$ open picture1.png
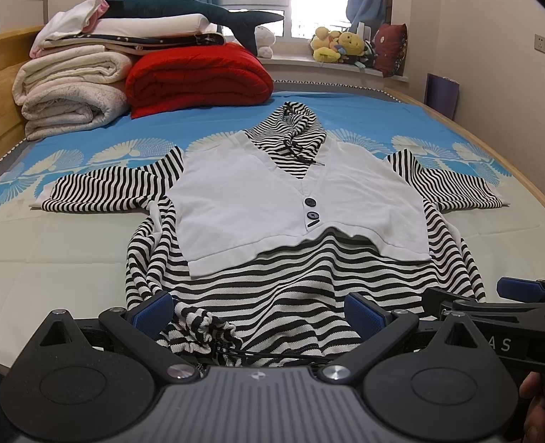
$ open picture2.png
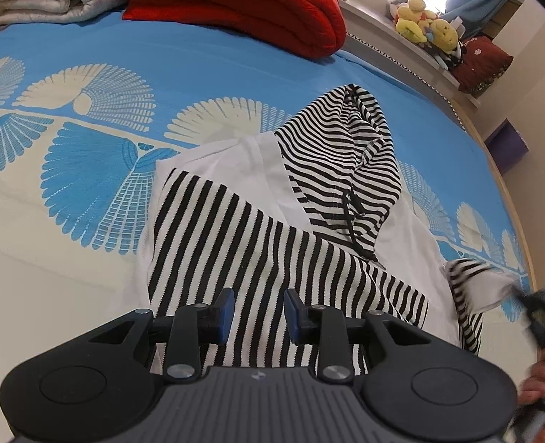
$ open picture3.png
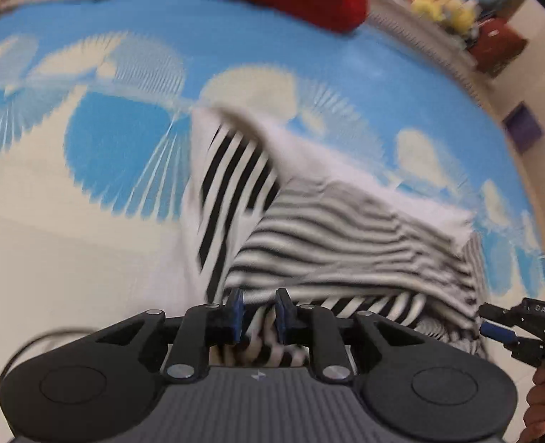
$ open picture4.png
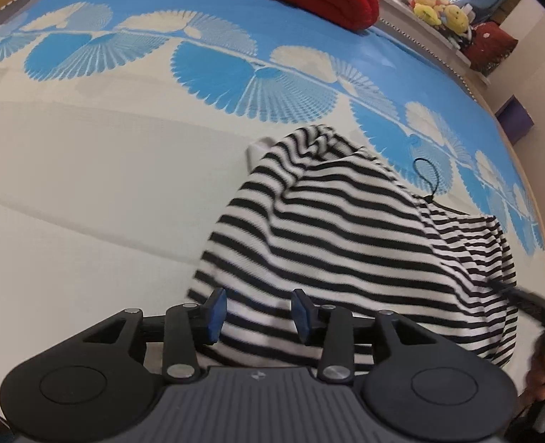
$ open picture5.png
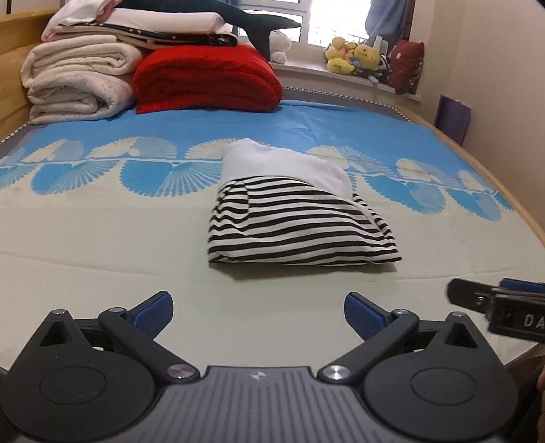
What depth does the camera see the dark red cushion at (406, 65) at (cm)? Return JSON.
{"answer_cm": 126.2}
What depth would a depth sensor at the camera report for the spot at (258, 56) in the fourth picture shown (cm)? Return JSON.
{"answer_cm": 37.9}
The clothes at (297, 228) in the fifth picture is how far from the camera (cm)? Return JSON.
{"answer_cm": 36.5}
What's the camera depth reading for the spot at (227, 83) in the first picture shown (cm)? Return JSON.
{"answer_cm": 89.4}
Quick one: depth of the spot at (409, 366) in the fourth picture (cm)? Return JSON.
{"answer_cm": 5.6}
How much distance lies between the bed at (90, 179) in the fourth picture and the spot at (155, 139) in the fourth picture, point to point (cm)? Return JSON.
{"answer_cm": 7.9}
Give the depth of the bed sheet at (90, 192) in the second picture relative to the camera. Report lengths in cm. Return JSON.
{"answer_cm": 24.4}
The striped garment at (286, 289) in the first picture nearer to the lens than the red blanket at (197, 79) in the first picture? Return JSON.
{"answer": true}
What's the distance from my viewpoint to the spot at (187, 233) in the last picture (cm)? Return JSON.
{"answer_cm": 41.8}
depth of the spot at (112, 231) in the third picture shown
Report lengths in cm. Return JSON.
{"answer_cm": 18.1}
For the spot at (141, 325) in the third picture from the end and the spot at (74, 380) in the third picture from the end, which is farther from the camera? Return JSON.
{"answer": "spot at (141, 325) in the third picture from the end"}
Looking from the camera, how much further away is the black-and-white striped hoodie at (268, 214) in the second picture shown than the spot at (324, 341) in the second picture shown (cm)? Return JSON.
{"answer_cm": 24.2}
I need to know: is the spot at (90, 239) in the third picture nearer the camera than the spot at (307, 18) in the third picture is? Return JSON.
{"answer": true}
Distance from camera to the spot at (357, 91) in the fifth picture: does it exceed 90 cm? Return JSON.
{"answer": true}
